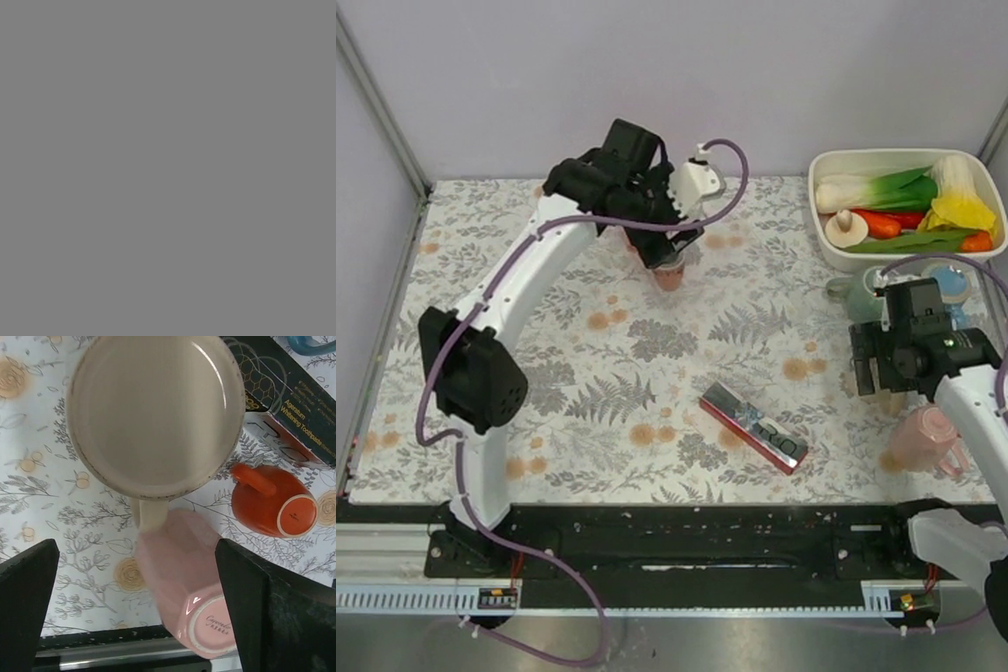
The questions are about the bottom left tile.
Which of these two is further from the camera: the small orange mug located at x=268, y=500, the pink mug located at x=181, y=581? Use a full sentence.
In this photo, of the small orange mug located at x=268, y=500 and the pink mug located at x=181, y=581, the more distant one is the small orange mug.

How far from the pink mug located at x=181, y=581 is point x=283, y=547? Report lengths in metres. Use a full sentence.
The estimated distance from the pink mug located at x=181, y=581 to point x=283, y=547 is 0.183 metres.

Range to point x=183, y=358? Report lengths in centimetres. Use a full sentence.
Looking through the camera, point x=183, y=358 is about 11.7 centimetres away.

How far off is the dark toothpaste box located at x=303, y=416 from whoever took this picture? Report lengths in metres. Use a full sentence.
Along the camera's viewing axis, the dark toothpaste box located at x=303, y=416 is 0.237 metres out.

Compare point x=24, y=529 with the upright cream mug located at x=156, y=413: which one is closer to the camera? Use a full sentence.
Of point x=24, y=529 and the upright cream mug located at x=156, y=413, the shallower in depth is the upright cream mug located at x=156, y=413.

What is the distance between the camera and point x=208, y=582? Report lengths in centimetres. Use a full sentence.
From where the picture was taken, point x=208, y=582 is about 18.4 centimetres away.

